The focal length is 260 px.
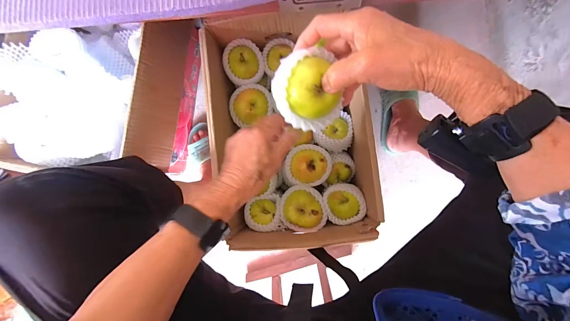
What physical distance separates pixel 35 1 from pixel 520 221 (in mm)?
548

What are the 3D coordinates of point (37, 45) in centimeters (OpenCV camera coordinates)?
(-47.6, -22.2, 51.6)

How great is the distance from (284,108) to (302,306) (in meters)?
0.249

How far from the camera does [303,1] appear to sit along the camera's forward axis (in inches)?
12.43

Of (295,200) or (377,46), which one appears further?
(295,200)

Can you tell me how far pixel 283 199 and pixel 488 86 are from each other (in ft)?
1.311

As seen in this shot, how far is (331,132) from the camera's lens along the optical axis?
53.6 cm

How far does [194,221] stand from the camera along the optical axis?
296mm

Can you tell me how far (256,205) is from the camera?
1.732 ft

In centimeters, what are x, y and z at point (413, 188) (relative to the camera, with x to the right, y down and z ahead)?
(33.1, 7.3, 67.3)

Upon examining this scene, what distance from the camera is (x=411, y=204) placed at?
2.210 feet

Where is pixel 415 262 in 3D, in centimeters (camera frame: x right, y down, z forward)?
(17.7, 13.8, 35.5)

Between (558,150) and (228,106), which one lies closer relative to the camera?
(558,150)

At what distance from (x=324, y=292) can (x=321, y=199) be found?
226 millimetres

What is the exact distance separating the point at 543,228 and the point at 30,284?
0.448 m

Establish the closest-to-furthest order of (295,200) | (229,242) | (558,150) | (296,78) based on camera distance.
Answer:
1. (558,150)
2. (296,78)
3. (229,242)
4. (295,200)

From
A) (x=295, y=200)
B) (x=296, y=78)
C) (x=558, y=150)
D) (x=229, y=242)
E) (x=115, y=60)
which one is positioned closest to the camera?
(x=558, y=150)

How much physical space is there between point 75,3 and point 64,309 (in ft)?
1.104

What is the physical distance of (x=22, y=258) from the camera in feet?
0.851

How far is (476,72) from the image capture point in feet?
0.611

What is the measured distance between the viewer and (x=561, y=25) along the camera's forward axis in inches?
18.76

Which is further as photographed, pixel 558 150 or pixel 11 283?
pixel 11 283

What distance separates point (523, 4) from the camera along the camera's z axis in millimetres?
557
